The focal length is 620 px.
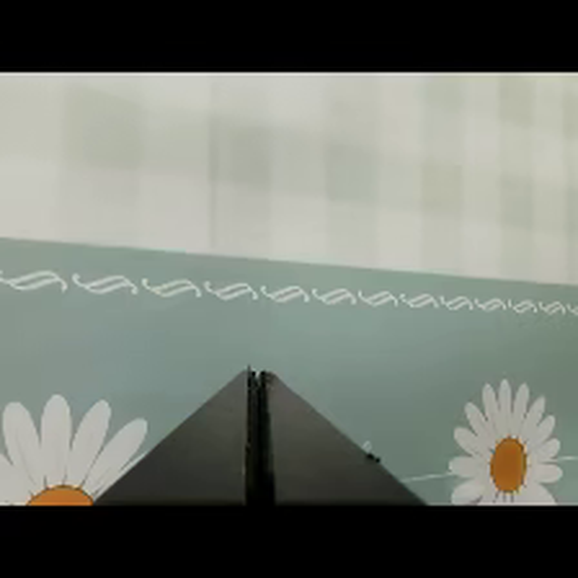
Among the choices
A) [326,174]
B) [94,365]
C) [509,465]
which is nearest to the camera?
[94,365]

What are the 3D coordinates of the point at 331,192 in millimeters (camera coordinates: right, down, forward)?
(38, -65, 375)

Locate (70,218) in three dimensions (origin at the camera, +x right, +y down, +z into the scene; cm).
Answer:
(-9.5, -3.9, 29.7)

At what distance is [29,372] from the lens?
0.284 meters

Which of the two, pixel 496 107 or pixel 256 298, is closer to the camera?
pixel 256 298

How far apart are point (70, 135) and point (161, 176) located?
0.158ft

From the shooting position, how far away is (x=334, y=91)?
0.379 meters

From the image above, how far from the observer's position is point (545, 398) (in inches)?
18.50

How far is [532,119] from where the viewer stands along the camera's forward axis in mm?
475

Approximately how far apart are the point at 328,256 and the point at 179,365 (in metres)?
0.114

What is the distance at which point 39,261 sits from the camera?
288 millimetres

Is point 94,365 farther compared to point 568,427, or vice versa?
point 568,427

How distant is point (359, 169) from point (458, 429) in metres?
0.188

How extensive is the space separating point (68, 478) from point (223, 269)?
13.0 centimetres

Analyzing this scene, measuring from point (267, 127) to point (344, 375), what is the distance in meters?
0.153

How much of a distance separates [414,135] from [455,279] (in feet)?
0.335

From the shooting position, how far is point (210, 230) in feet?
1.095

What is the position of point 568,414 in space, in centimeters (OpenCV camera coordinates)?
(23.4, 9.0, 48.3)

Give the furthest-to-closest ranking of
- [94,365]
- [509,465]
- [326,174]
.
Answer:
1. [509,465]
2. [326,174]
3. [94,365]

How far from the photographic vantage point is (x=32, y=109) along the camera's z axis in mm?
289

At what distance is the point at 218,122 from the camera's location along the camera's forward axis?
33.8 centimetres

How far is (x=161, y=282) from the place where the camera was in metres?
0.319

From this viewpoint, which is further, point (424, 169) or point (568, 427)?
point (568, 427)
